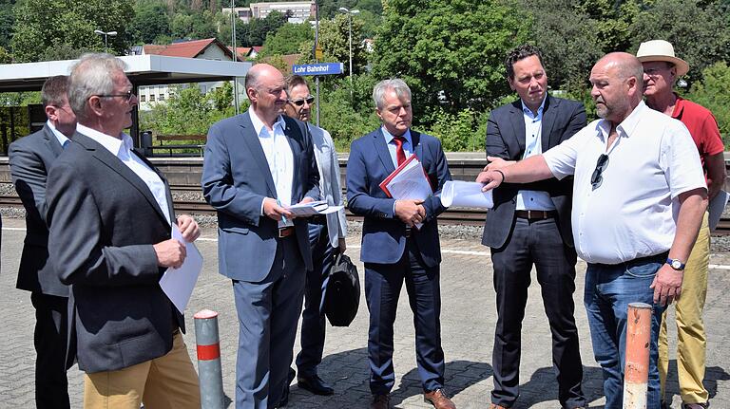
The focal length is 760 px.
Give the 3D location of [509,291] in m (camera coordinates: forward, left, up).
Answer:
(5.11, -0.97, -0.59)

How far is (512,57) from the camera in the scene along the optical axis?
5020 millimetres

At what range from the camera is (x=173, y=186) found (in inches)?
747

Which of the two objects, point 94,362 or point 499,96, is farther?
point 499,96

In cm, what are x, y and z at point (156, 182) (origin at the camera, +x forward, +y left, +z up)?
(346, 95, 10)

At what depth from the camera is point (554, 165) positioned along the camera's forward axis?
466 cm

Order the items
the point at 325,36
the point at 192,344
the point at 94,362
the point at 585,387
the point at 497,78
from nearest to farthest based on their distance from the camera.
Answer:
the point at 94,362 → the point at 585,387 → the point at 192,344 → the point at 497,78 → the point at 325,36

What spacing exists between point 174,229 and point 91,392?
30.9 inches

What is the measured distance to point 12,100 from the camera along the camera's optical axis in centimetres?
5031

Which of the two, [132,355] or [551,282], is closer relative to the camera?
[132,355]

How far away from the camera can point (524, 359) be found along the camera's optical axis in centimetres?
629

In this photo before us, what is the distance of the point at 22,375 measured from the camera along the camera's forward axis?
20.1ft

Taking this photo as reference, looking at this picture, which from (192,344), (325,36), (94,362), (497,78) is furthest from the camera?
(325,36)

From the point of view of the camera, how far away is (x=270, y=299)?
4598 millimetres

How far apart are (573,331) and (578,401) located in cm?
47

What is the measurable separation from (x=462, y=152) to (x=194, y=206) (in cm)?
1834

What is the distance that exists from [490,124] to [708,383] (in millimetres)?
2485

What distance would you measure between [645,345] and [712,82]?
36548 mm

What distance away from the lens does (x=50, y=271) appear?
4.39 metres

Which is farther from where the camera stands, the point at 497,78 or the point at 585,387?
the point at 497,78

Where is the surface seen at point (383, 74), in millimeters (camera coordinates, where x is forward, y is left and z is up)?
(48656, -1185, 8324)

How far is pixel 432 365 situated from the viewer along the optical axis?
5352mm

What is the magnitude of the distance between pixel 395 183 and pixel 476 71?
42.4m
